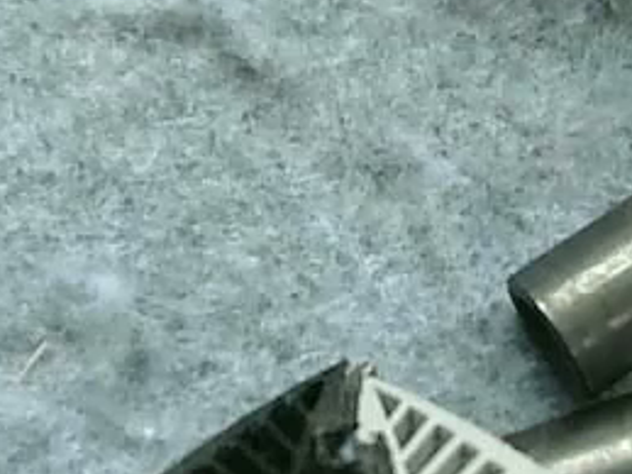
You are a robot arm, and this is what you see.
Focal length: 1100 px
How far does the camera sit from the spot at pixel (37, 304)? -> 14.6 cm
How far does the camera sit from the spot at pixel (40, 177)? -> 14.8 cm
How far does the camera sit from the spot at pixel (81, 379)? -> 14.4 cm
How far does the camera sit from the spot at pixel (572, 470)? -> 12.6 cm
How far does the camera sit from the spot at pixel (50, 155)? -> 14.8 cm
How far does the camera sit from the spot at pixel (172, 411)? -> 14.2 cm
